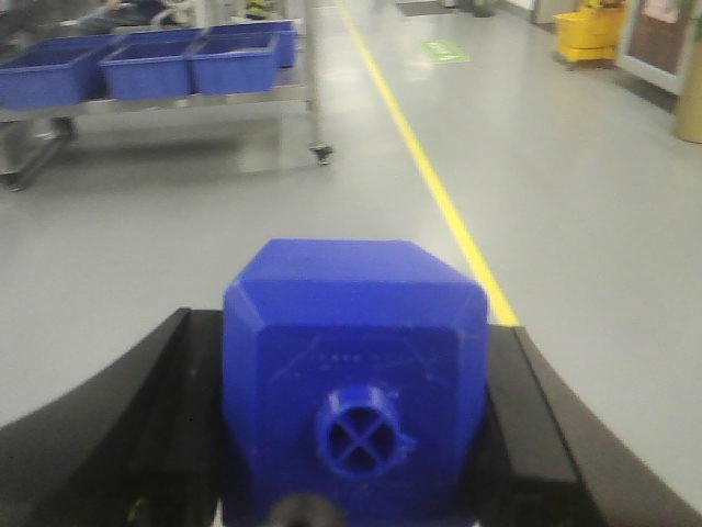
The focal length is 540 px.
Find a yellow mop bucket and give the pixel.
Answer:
(591,33)

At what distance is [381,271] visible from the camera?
3.71 inches

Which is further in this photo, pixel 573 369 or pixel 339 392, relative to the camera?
pixel 573 369

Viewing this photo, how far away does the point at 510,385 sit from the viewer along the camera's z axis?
0.091 metres

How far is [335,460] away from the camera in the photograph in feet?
0.264

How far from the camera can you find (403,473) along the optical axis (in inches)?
3.39

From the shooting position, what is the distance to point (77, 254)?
198.8cm

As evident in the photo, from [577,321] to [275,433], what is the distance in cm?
170.6

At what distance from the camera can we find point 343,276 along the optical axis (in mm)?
91

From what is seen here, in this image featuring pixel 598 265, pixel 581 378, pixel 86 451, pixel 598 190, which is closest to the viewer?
pixel 86 451

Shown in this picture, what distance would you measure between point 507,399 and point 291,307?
3.8cm

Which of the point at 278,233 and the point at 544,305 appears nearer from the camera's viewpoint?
the point at 544,305

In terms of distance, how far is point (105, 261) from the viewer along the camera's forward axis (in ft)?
6.229

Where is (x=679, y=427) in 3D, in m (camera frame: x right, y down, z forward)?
(0.782, 0.434, 1.250)

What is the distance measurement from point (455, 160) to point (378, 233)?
77.6 centimetres

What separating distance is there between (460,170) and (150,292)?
1506 mm

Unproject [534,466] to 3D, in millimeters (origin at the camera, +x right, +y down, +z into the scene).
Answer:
(26, 31, 73)

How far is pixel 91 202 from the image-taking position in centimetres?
227.7
